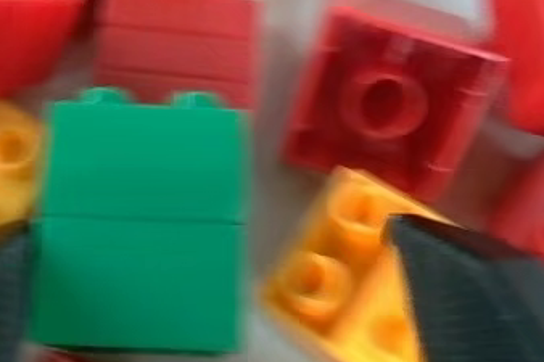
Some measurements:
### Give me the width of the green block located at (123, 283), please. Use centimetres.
Close to 1.9 centimetres.

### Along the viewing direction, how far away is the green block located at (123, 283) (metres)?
Maybe 0.096 metres.

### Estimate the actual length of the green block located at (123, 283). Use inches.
It comes to about 1.2 inches.

